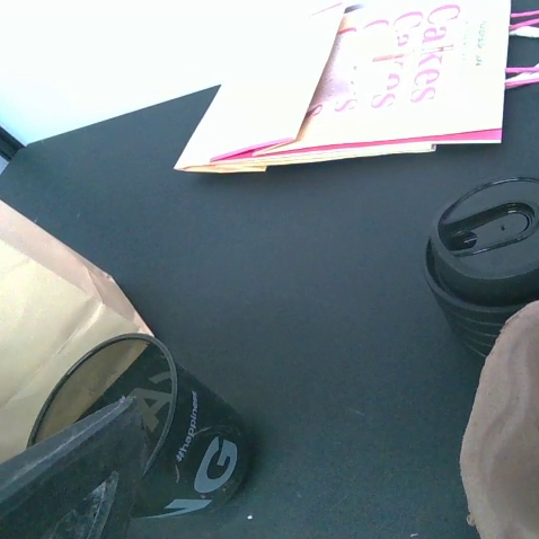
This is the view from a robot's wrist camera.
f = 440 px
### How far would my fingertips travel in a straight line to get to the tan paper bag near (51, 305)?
10.5 inches

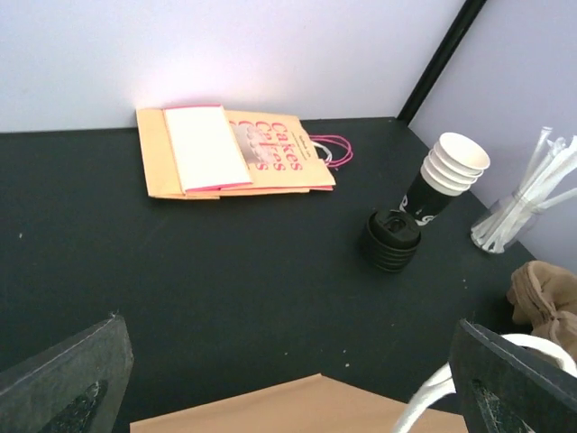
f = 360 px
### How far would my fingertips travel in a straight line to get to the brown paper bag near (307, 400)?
12.8 inches

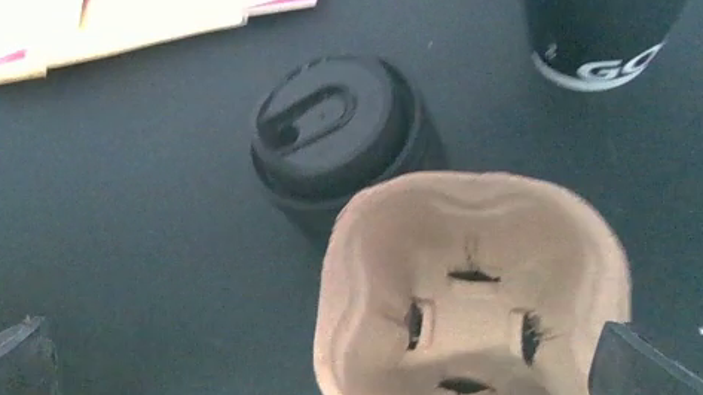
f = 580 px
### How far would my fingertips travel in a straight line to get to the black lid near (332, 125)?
6.8 inches

